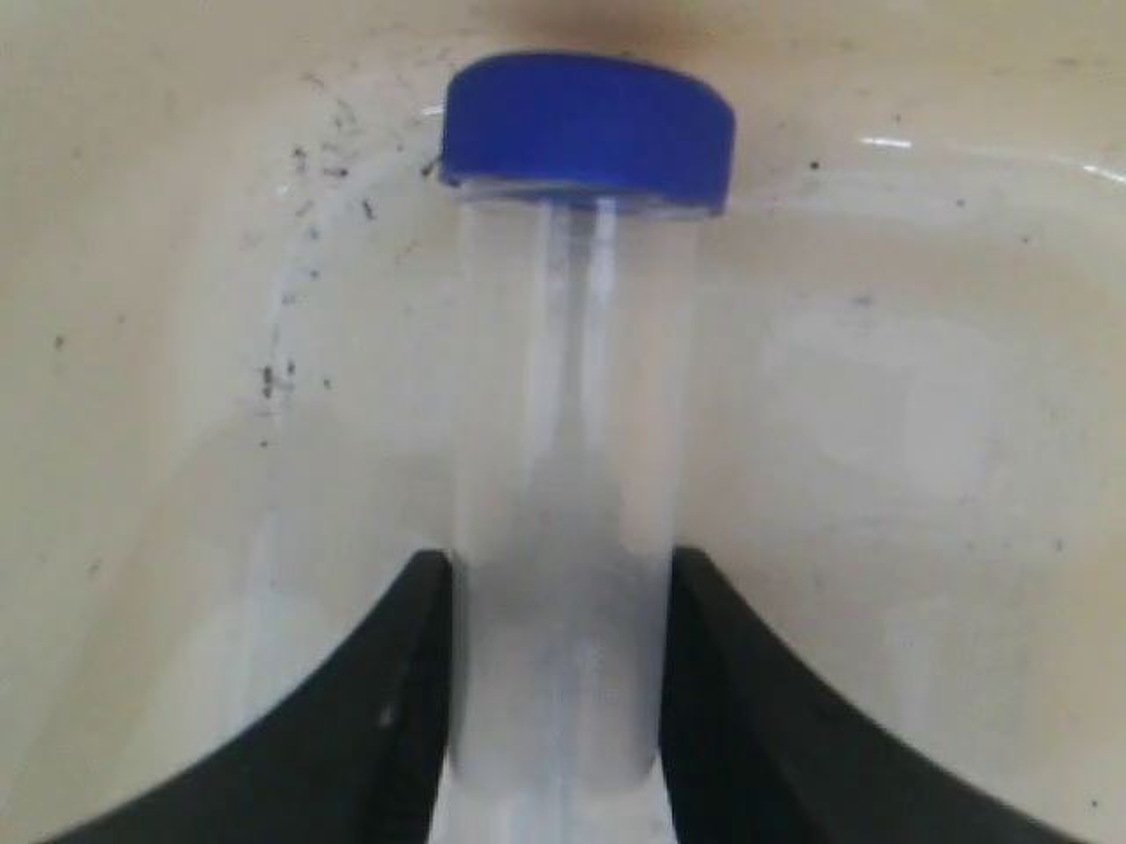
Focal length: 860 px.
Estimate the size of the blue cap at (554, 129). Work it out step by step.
Real size ≈ 3.1 cm
Edge pixels: (444, 118), (735, 147)
Size in the image = √((735 − 444)² + (147 − 118)²) = 292 px
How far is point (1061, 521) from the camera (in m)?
0.118
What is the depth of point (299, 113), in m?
0.116
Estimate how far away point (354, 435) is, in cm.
12.7
